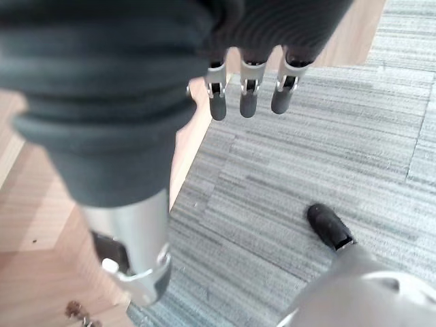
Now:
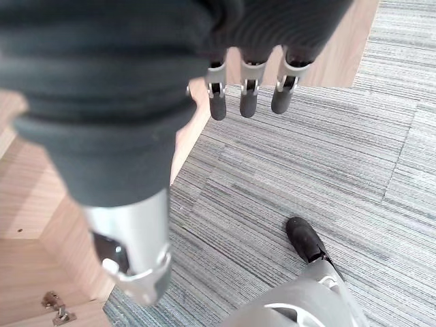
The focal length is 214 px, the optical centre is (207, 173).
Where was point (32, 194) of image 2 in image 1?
[43, 203]
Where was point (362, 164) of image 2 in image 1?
[382, 143]
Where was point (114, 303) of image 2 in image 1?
[137, 307]
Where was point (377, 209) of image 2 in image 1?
[401, 188]
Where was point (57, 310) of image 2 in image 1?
[81, 319]
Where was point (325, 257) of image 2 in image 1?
[353, 243]
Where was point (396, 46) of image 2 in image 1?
[407, 18]
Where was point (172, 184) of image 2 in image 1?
[182, 182]
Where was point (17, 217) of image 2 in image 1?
[30, 228]
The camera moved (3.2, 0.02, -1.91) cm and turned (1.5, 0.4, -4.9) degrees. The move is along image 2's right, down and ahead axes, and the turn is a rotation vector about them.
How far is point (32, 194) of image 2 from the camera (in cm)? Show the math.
Same point in image 1: (43, 203)
Lens distortion: small
Without the rotation = (43, 203) rotated by (-1.5, -0.4, 4.9) degrees = (38, 195)
Disparity in x = 38 - 32 = 6 px, too small to triangulate
Depth ~ 60.0 cm
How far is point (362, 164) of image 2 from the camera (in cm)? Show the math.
Same point in image 1: (382, 143)
Lens distortion: small
Without the rotation = (382, 143) rotated by (-1.5, -0.4, 4.9) degrees = (381, 164)
Disparity in x = 381 - 362 = 19 px
Pixels from centre = 381 - 207 = 174 px
Depth = (focal length * move right - pixels from centre * move ahead) / disparity = (214 * 3.2 - 174 * (-1.91)) / 19 = (684.8 - (-332.34)) / 19 = 1017.14 / 19 = 53.5 cm
